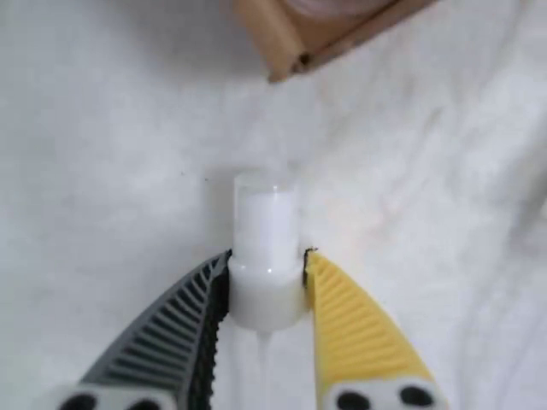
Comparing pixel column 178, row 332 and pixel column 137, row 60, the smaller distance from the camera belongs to pixel column 178, row 332.
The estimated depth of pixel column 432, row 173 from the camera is 0.127 metres.
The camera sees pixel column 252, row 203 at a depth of 0.110 metres.
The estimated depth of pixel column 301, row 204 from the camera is 0.135 metres.
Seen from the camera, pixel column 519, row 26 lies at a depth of 0.111 metres.
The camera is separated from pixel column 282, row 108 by 0.128 metres.
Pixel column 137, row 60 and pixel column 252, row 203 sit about 0.064 metres from each other.
